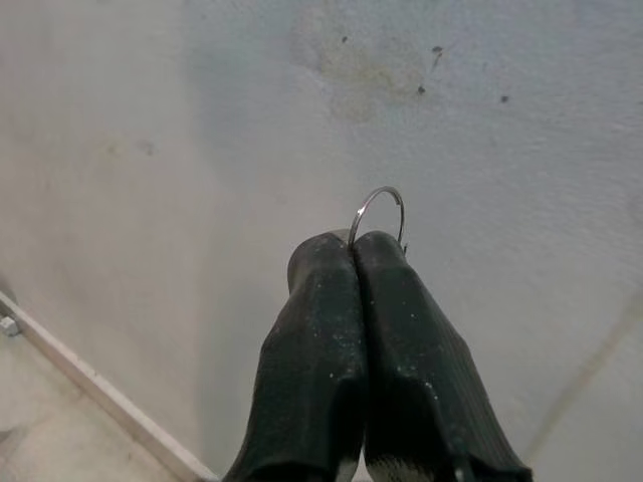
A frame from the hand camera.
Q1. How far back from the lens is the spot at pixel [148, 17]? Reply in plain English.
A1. Maybe 39.1 cm.

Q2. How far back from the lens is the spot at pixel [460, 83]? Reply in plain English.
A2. Maybe 25.3 cm.

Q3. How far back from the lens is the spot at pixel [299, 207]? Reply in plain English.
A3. Maybe 36.3 cm.

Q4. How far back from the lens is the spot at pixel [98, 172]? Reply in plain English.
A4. Maybe 55.3 cm.

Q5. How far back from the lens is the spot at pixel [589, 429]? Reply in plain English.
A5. Maybe 28.6 cm.

